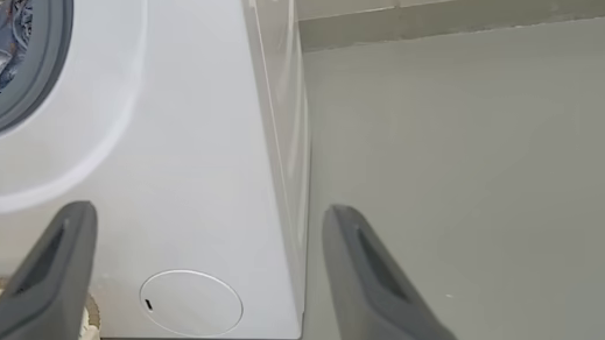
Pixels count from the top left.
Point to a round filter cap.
190,302

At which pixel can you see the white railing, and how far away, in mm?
White railing not visible

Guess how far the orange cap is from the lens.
Not in frame

